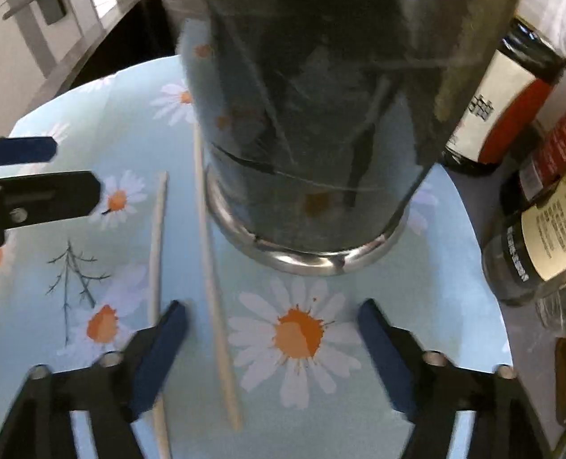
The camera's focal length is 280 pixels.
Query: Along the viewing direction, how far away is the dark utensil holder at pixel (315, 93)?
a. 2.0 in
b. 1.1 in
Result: a. 2.0 in
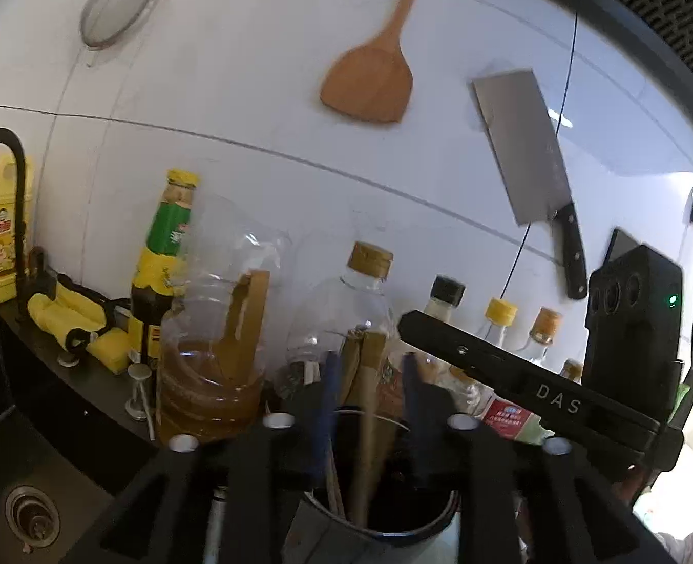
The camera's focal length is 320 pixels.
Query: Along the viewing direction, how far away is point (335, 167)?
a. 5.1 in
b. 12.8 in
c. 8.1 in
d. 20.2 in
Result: b. 12.8 in
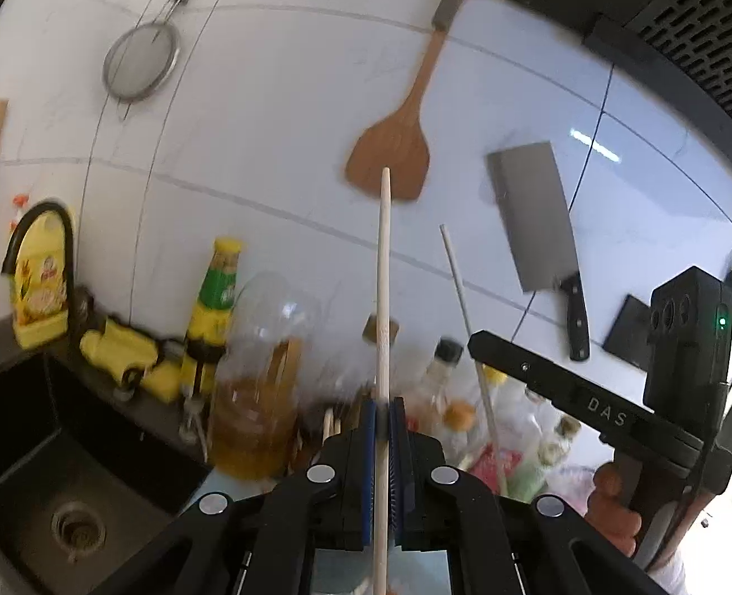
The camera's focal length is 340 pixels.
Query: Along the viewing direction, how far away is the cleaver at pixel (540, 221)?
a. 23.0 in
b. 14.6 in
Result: b. 14.6 in
